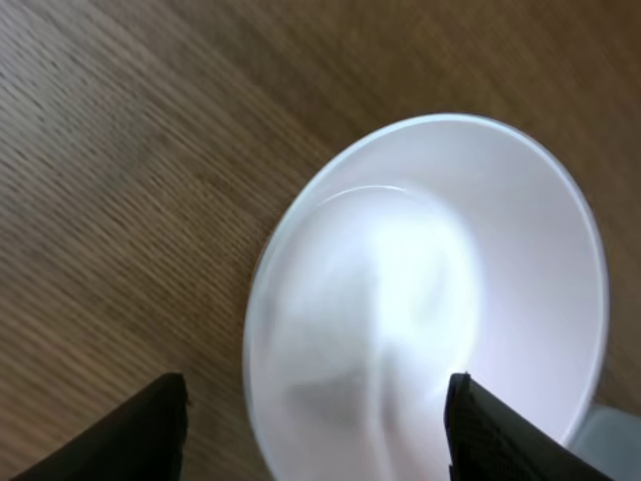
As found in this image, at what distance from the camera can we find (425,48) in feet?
0.546

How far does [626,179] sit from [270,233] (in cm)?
18.5

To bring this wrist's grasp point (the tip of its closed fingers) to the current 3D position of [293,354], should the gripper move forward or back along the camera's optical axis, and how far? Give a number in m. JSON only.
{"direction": "forward", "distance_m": 0.052}

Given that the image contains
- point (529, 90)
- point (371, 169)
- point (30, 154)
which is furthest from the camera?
point (529, 90)

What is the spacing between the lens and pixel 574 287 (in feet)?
0.514

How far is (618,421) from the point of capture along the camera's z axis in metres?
0.198

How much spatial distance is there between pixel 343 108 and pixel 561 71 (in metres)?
0.111

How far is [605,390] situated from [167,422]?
22.4 centimetres

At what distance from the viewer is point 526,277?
0.528 ft

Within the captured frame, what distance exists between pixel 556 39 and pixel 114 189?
19.3cm

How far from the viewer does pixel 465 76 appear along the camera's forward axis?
6.86 inches

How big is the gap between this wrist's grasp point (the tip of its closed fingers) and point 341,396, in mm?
63

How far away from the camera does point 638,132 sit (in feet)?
0.709

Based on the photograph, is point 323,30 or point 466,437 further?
point 323,30

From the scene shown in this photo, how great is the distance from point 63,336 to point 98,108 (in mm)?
67

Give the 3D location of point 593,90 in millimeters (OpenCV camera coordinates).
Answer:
(128, -70, 202)

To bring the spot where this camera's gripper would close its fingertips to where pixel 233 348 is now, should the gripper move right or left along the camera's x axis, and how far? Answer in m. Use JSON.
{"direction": "left", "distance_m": 0.028}

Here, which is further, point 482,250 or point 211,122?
point 482,250

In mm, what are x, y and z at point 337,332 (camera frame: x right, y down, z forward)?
(6, 32, 152)

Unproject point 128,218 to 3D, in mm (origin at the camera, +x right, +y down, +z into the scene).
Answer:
(-58, -7, 131)

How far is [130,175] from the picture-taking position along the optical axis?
0.428ft

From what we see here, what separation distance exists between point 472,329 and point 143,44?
0.492 ft

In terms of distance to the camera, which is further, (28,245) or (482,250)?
(482,250)

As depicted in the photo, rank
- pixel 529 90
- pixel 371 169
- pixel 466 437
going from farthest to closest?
1. pixel 529 90
2. pixel 371 169
3. pixel 466 437

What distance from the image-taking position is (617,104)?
0.209m

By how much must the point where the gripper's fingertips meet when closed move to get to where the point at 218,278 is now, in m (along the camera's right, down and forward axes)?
(-0.032, -0.021, 0.047)

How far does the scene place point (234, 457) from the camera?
14.8 cm
